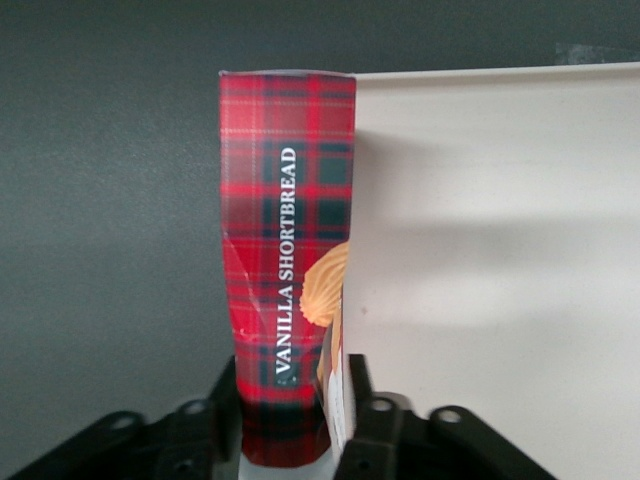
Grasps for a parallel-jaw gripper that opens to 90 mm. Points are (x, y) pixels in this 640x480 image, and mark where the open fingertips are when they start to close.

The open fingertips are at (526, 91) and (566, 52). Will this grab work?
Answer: No

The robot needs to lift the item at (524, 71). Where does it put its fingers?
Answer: [[534, 49], [538, 94]]

